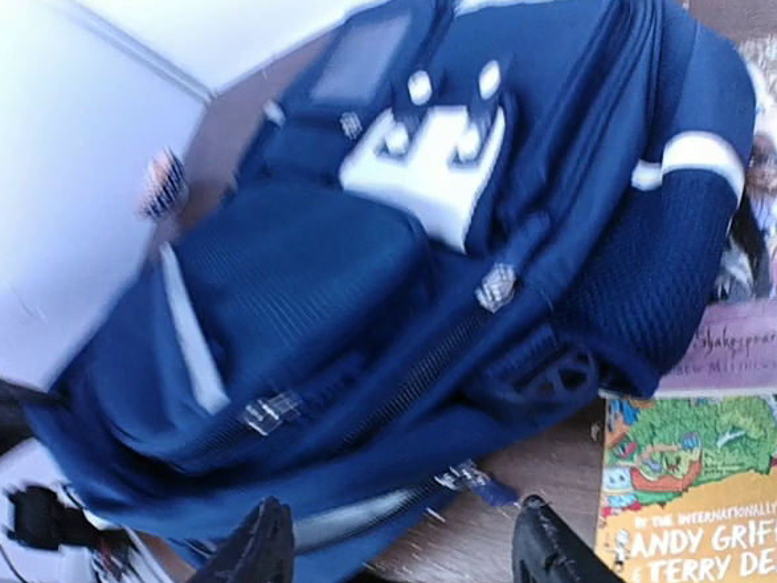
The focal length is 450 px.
(1) If the gripper and the top book were listed in the camera's left-to-right order, would the top book come last?
Solution: Yes
(2) Which thirds line would the top book have to cross the centre of the frame to reach: left or right?
Solution: Left
